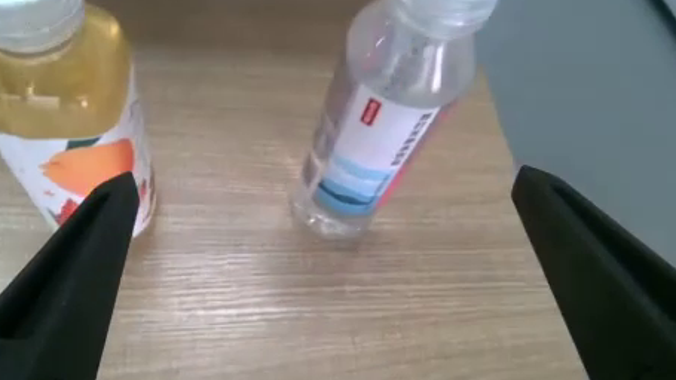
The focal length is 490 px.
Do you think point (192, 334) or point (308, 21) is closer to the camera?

point (192, 334)

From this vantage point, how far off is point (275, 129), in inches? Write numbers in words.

fifteen inches

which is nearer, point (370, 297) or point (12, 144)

point (12, 144)

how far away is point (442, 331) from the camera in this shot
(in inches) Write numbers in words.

thirteen inches

